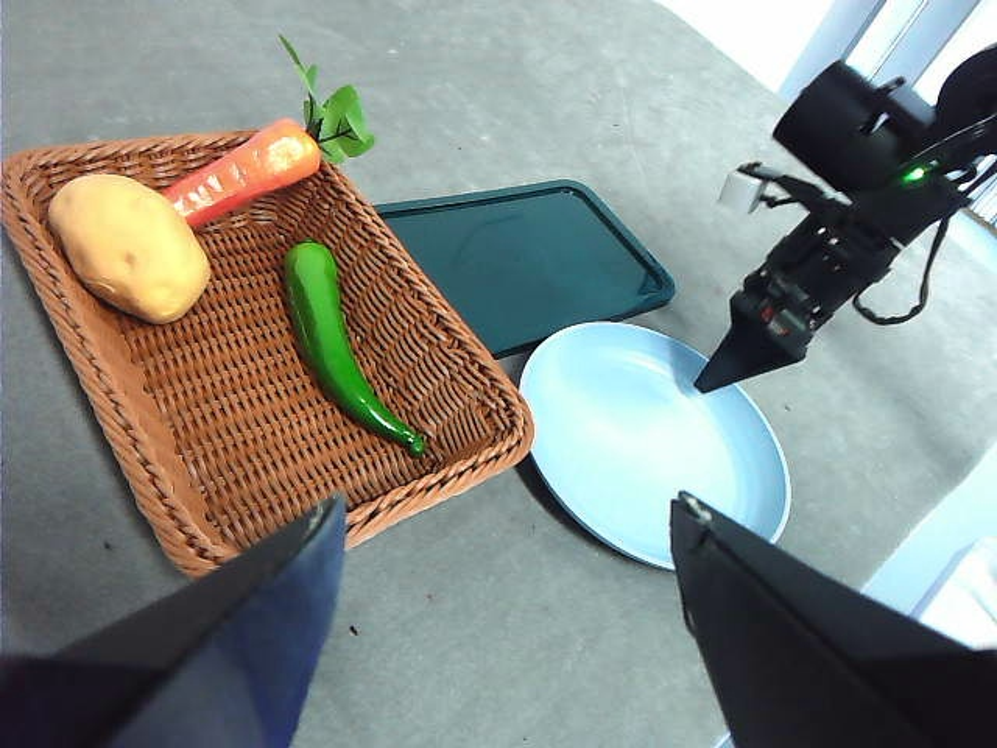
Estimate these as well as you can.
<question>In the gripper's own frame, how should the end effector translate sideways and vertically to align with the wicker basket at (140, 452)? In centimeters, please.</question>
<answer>15.8 left, then 6.6 down</answer>
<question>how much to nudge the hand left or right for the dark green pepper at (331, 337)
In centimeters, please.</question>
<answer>10.4 left</answer>
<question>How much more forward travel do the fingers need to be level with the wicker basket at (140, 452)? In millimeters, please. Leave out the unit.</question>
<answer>159</answer>
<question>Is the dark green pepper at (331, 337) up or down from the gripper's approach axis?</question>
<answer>down</answer>
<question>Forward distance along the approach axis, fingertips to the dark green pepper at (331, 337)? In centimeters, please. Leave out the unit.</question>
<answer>27.9</answer>
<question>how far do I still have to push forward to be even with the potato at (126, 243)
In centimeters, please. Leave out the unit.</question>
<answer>25.4</answer>
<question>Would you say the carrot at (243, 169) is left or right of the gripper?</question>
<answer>left</answer>
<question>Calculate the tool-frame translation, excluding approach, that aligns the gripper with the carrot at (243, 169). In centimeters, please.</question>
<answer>16.2 left, then 3.8 up</answer>
